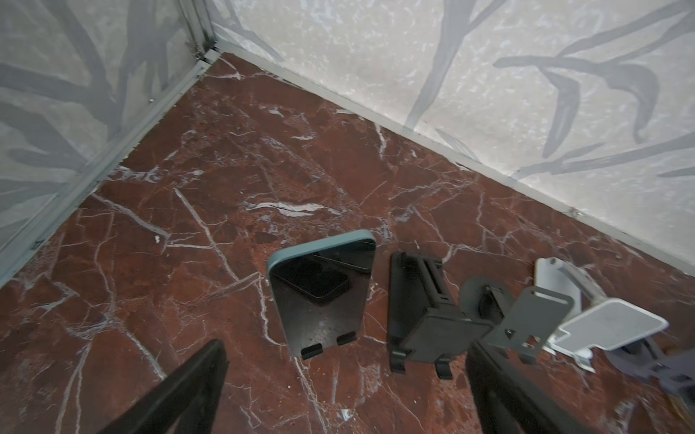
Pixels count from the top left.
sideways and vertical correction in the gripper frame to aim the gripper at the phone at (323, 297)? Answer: 1.5 cm left, then 4.2 cm down
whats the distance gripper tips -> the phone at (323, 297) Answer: 8.6 cm
